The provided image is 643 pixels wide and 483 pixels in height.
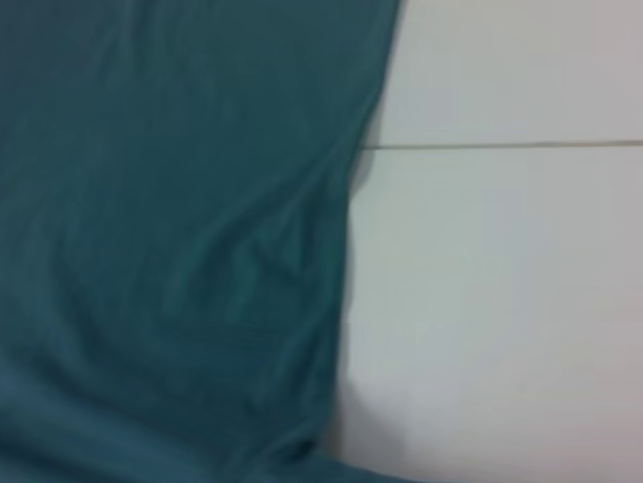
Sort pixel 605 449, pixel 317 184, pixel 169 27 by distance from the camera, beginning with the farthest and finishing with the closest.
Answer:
pixel 169 27 → pixel 317 184 → pixel 605 449

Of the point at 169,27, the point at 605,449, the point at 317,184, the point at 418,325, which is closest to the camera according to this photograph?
the point at 605,449

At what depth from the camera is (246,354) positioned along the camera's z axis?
339mm

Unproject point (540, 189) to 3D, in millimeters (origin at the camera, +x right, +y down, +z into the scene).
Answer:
(123, -29, 357)

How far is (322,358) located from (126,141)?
22.5cm

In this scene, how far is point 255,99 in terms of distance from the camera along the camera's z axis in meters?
0.45

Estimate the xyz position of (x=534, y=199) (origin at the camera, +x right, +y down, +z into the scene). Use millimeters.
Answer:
(118, -23, 355)

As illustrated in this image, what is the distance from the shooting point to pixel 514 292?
32.7cm

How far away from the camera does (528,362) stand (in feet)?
1.00

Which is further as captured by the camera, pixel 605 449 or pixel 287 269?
pixel 287 269

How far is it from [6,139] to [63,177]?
0.07 metres

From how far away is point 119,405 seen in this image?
0.34 meters

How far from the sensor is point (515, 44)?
42.3cm

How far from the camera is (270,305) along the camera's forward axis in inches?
13.86

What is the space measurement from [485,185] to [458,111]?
0.203 ft

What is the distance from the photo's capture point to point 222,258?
0.38 m

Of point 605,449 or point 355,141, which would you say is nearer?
point 605,449

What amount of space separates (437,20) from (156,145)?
215 millimetres

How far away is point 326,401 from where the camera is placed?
316mm

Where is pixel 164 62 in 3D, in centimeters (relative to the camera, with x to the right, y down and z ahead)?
(-11.9, -13.6, 48.9)

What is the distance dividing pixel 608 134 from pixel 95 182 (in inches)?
12.83

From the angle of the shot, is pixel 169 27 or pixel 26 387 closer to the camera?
pixel 26 387

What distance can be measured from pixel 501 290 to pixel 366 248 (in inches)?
3.05
